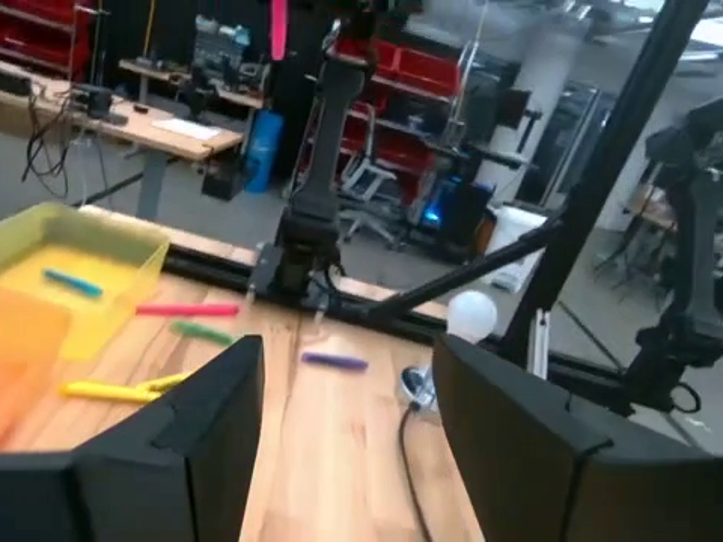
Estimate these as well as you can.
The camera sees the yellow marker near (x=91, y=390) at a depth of 46.2 cm.
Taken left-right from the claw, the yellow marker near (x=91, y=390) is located 21.8 cm to the left.
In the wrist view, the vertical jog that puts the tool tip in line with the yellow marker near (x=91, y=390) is 20.5 cm down.
